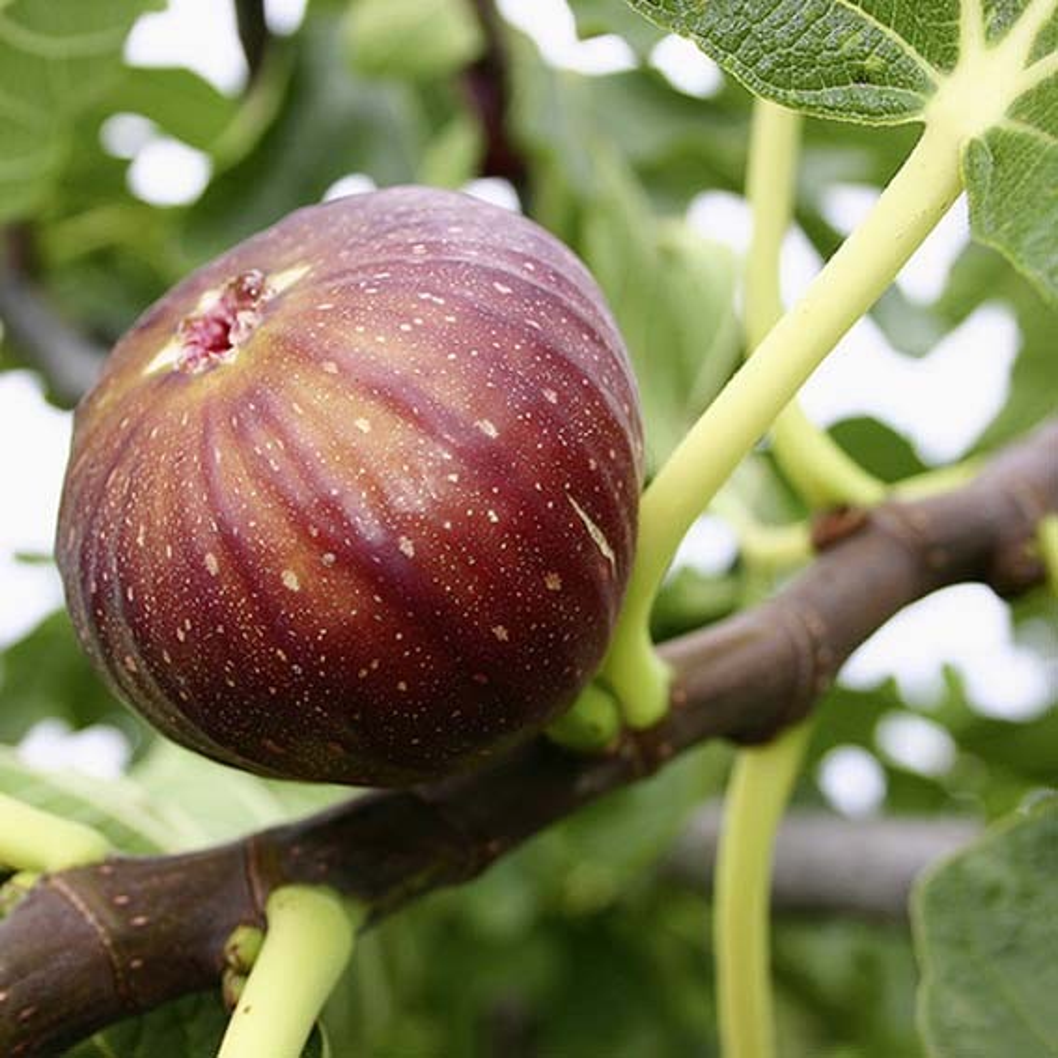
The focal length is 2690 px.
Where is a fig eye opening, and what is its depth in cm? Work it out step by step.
Position in the image: (222, 323)
Edge pixels: (180, 370), (264, 273)
Span in the image = sqrt((264 - 180)^2 + (370 - 273)^2) = 128 px
Real span ≈ 1.0 cm
Distance = focal length * real span / span in the image = 2690 * 1.0 / 128 = 21.0 cm
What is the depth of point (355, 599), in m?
0.21
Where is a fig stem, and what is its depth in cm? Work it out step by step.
Position in the image: (771, 396)
Edge pixels: (603, 670), (945, 122)
Span in the image = sqrt((945 - 603)^2 + (670 - 122)^2) = 646 px
Real span ≈ 5.2 cm
Distance = focal length * real span / span in the image = 2690 * 5.2 / 646 = 21.7 cm
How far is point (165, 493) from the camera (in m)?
0.21
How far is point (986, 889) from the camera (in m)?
0.25
